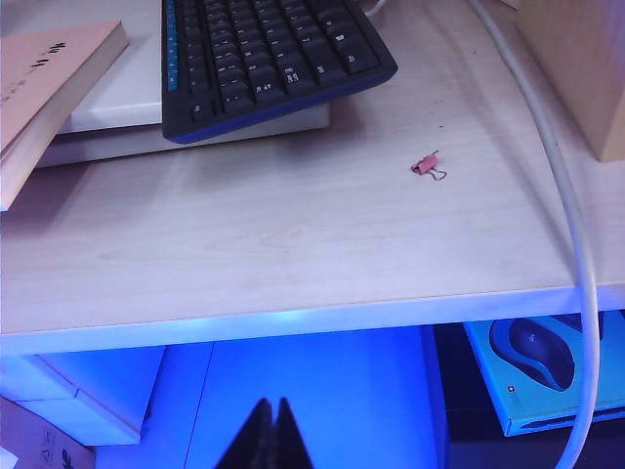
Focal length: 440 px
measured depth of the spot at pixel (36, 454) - 75.6 centimeters
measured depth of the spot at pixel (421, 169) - 30.0 centimeters
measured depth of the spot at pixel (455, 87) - 36.2 centimeters
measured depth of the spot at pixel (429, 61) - 39.8 centimeters
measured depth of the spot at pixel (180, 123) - 26.0 centimeters
